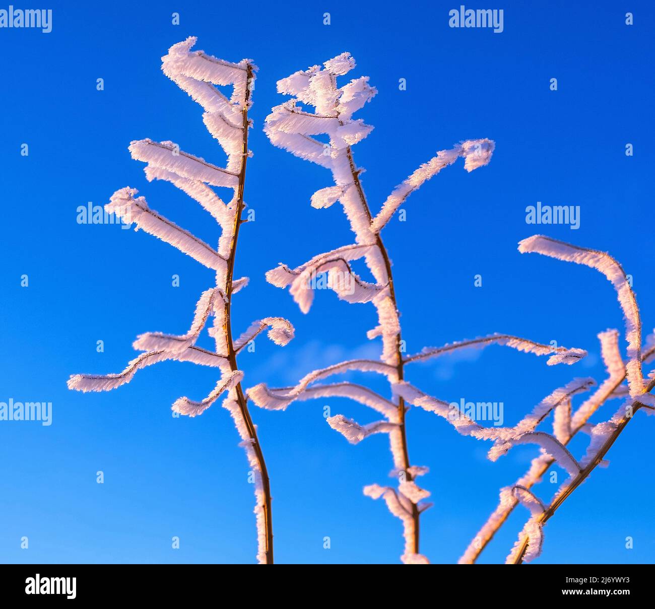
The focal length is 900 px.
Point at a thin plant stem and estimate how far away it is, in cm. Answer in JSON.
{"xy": [228, 335], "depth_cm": 62.4}
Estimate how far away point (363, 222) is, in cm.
67.3
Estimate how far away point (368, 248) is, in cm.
67.1
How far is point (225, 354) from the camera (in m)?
0.630
